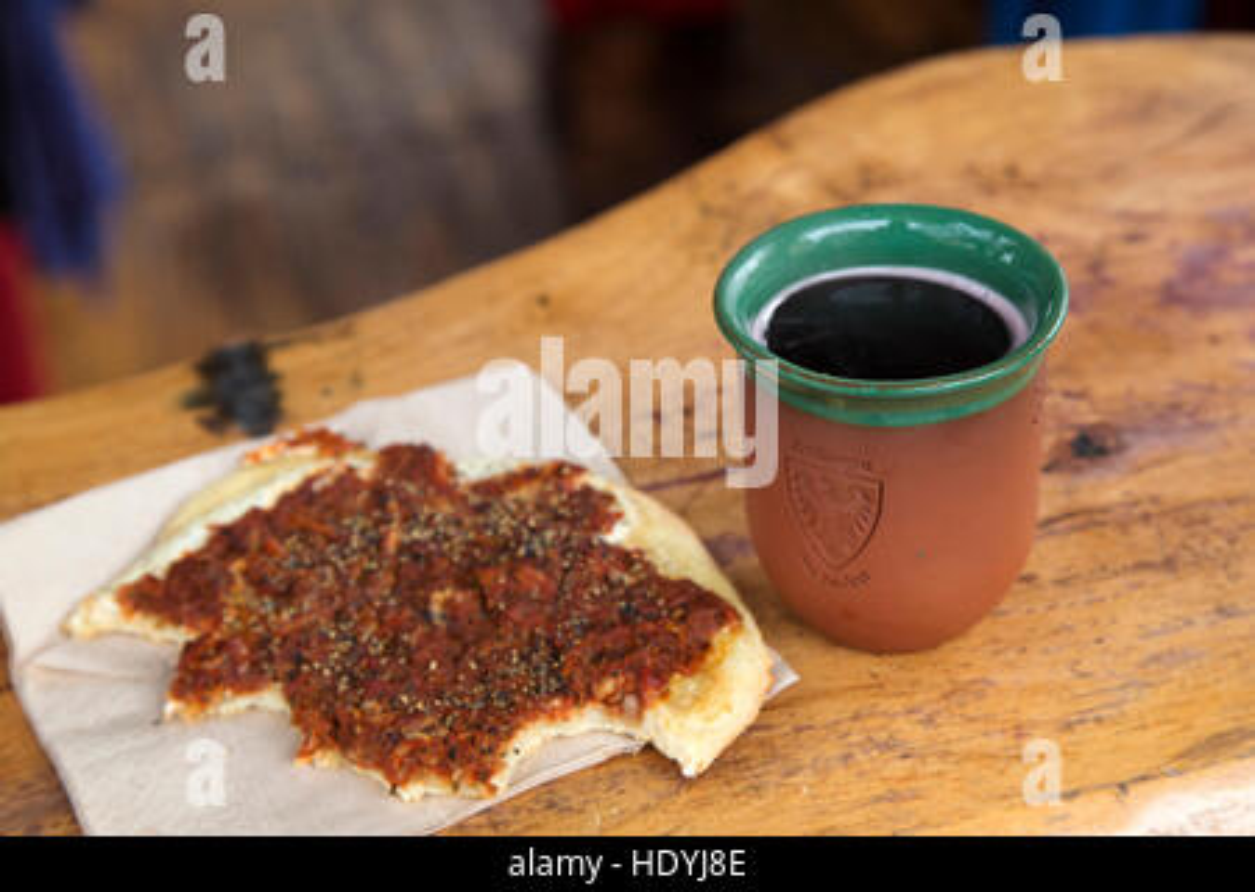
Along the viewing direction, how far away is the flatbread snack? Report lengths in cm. 54.2 centimetres
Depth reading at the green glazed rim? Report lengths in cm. 53.1 centimetres
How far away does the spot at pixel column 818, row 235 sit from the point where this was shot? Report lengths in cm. 52.8 centimetres
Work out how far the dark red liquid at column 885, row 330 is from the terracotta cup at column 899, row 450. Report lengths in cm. 3.4 centimetres
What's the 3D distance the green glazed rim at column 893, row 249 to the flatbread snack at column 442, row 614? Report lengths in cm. 14.5 centimetres
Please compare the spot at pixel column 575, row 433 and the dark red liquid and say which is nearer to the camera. the dark red liquid
